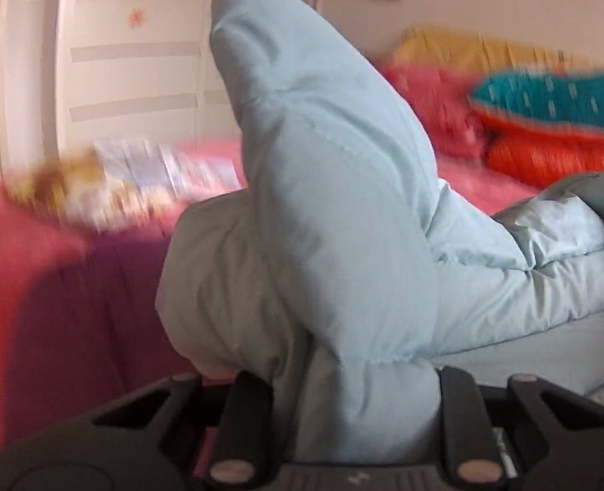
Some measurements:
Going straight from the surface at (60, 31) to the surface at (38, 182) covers 133.8 cm.
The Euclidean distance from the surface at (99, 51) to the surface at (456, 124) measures 166.1 cm.
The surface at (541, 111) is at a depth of 109.4 cm.
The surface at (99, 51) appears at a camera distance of 171.8 cm.
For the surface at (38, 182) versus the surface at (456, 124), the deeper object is the surface at (456, 124).
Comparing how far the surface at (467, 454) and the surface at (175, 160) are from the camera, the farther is the surface at (175, 160).
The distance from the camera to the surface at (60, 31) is 153.3 cm.
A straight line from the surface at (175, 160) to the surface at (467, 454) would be 83.3 cm long.
